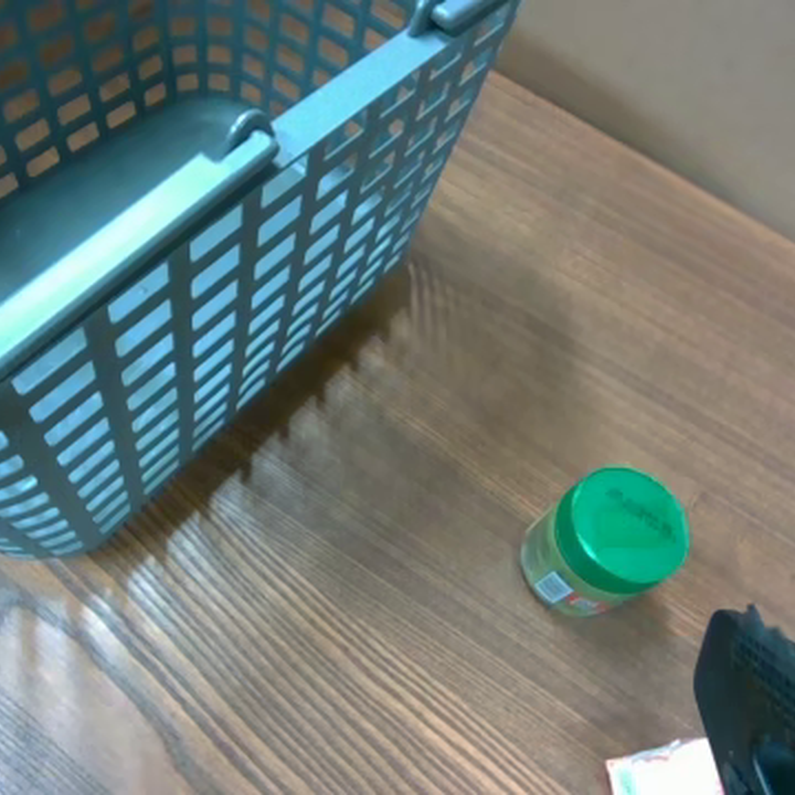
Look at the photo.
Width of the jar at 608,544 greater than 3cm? yep
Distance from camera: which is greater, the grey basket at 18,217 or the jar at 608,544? the grey basket
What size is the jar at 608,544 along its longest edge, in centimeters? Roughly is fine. 10cm
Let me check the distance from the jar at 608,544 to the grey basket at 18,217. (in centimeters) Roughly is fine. 44cm
